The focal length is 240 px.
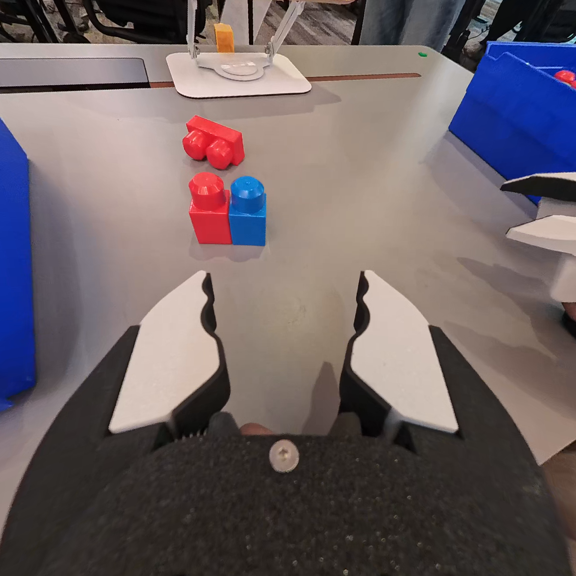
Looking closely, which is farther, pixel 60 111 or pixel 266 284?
pixel 60 111

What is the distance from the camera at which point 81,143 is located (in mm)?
287

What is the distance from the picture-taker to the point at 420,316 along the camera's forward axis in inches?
3.60

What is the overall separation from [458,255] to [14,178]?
1.430ft

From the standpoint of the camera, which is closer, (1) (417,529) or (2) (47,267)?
(1) (417,529)

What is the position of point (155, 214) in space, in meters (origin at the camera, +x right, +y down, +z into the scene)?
(-0.134, -0.075, 0.244)

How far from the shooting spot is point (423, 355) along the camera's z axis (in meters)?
0.07

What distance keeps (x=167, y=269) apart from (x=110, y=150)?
0.19m

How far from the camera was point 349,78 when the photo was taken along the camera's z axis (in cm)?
47.0

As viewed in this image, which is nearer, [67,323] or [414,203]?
[67,323]

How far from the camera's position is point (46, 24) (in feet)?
4.19

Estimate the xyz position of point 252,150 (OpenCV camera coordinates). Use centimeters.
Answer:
(-4.7, -18.1, 31.8)

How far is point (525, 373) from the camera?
0.20 meters

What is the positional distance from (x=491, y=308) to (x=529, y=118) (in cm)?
26.1

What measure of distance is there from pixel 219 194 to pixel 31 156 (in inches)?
9.85

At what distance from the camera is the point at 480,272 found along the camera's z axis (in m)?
0.25

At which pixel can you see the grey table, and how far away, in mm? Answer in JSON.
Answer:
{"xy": [343, 193], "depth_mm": 292}

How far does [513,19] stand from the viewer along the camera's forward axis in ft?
8.02
